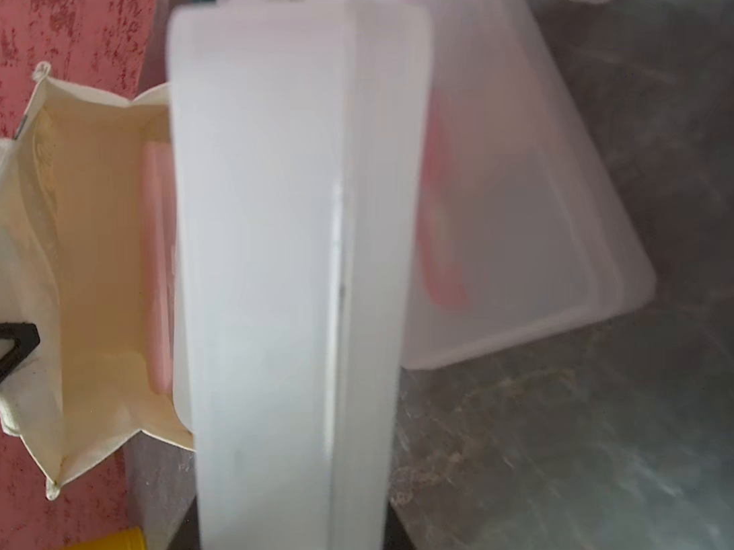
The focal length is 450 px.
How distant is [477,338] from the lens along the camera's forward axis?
134mm

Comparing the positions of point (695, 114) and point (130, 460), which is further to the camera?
point (130, 460)

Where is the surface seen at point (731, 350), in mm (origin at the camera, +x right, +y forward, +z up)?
(76, 114, -15)

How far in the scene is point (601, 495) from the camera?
5.33 inches

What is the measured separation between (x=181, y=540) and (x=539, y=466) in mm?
109

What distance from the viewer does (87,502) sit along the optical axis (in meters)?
0.669

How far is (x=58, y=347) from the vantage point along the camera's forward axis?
1.120ft

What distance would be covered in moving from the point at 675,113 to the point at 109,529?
0.843 m

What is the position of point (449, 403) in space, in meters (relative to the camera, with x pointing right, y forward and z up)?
(0.027, 0.174, -0.043)

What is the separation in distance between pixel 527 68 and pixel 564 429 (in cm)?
9.3

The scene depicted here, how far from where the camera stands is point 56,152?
0.322 metres

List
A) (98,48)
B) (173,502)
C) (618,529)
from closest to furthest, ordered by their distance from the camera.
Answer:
(618,529), (173,502), (98,48)

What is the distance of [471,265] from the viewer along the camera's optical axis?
13.8 cm

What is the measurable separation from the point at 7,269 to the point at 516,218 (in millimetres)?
341

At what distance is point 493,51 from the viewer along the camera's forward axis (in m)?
0.131

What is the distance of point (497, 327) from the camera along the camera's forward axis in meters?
0.130

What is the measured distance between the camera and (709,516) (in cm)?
11.9

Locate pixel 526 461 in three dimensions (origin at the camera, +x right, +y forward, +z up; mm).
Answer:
(46, 151, -52)

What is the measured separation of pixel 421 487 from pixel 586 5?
0.158 meters

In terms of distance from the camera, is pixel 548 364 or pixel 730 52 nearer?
pixel 730 52

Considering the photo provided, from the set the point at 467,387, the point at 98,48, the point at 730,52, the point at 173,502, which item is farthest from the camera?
the point at 98,48

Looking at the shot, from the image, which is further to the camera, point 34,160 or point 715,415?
point 34,160

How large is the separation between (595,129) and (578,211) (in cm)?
3.0
